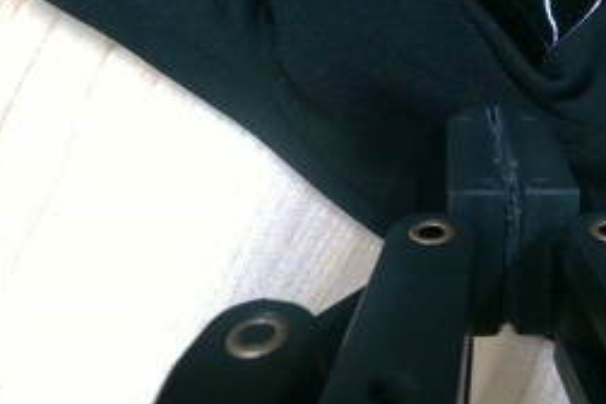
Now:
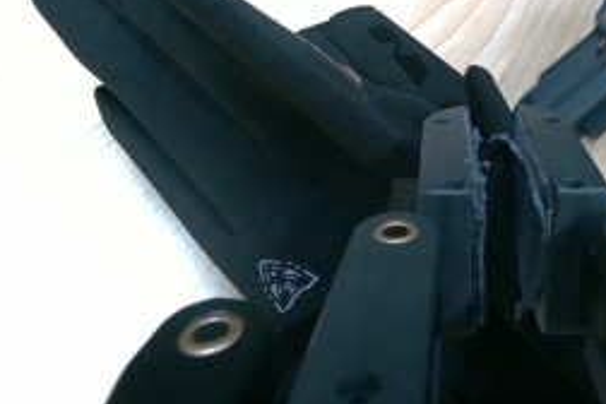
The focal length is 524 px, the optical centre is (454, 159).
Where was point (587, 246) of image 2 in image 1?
on the gripper
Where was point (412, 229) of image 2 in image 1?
on the gripper
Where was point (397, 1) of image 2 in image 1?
out of view
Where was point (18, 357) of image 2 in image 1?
out of view
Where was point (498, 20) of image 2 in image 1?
out of view
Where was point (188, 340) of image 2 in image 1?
on the gripper
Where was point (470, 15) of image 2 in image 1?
out of view
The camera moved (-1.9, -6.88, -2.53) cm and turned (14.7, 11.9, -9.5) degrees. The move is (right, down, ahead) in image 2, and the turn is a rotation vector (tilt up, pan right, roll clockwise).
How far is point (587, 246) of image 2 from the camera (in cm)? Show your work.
Match in image 1: it moves with the camera, so can't triangulate
Estimated depth ≈ 8.1 cm
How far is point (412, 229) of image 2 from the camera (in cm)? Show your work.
Match in image 1: it moves with the camera, so can't triangulate
Estimated depth ≈ 7.7 cm
